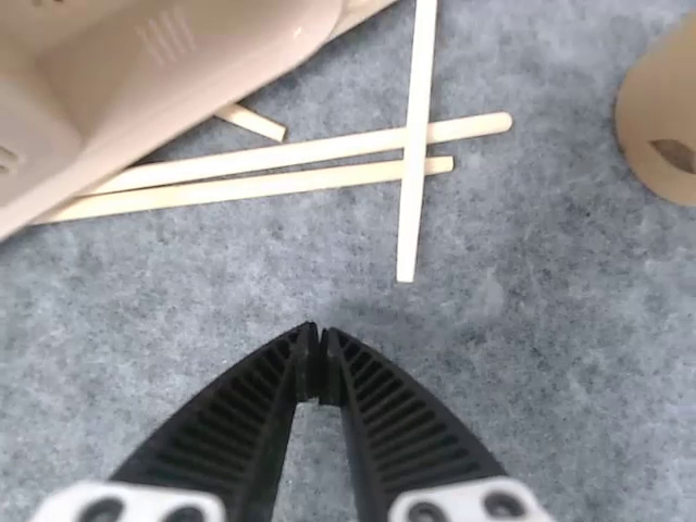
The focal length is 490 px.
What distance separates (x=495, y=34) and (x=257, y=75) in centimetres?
7.2

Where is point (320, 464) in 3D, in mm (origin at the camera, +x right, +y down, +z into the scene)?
(-10, 55, 134)

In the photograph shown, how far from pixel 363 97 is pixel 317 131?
0.056 feet

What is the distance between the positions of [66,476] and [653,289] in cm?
17.1

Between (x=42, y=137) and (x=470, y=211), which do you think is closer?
(x=42, y=137)

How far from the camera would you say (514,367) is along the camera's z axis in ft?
0.459

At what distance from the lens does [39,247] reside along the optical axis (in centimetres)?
13.4

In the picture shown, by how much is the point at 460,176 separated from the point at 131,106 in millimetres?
92

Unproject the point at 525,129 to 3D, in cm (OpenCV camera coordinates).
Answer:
(5.0, -3.9, 14.6)

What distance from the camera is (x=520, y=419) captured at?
139 mm

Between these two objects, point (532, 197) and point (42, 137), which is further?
point (532, 197)

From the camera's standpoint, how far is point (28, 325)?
132mm

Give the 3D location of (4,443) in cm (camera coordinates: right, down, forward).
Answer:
(-9.3, 4.8, 12.9)

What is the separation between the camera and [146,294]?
0.135 metres

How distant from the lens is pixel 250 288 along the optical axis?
137mm

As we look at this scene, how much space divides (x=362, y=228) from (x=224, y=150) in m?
0.045

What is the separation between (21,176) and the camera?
117 millimetres

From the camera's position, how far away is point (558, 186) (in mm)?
145

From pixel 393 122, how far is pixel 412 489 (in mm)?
101

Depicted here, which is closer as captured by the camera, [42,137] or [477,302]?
[42,137]

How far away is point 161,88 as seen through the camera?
0.131 metres
